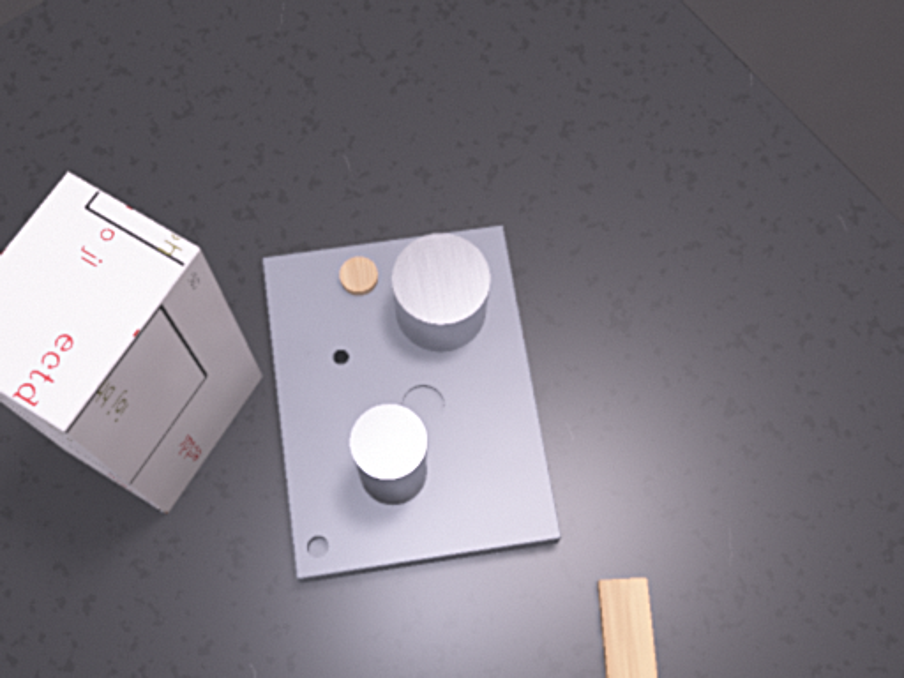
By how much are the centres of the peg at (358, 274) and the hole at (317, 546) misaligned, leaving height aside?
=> 14 cm
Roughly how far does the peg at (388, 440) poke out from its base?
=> 6 cm
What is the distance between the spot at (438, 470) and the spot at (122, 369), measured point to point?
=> 18 cm
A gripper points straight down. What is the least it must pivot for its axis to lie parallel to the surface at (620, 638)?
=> 90°
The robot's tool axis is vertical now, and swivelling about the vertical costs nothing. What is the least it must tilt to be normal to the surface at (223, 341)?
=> 90°
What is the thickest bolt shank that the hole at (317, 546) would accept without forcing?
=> 1 cm
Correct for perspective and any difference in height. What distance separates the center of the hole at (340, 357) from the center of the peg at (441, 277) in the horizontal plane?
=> 6 cm
